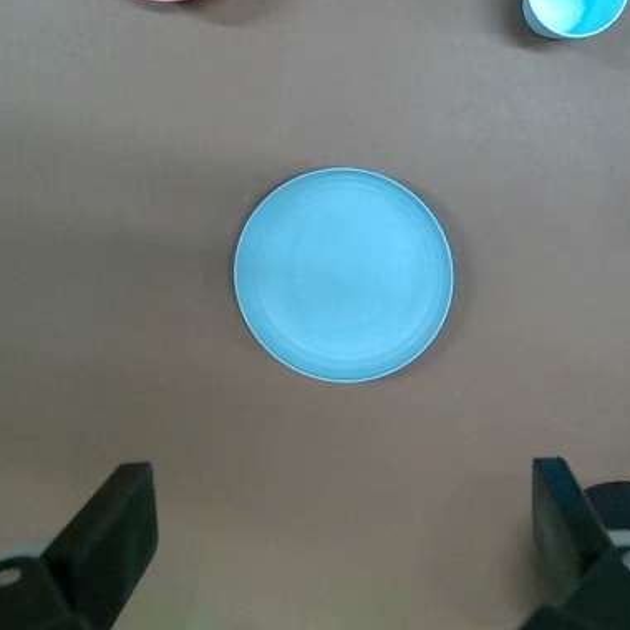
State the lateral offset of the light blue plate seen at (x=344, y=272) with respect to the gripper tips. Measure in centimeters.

left: 2.7 centimeters

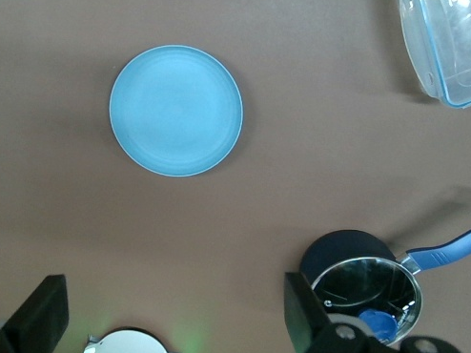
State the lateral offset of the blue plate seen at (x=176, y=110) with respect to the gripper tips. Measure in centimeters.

left: 2.3 centimeters

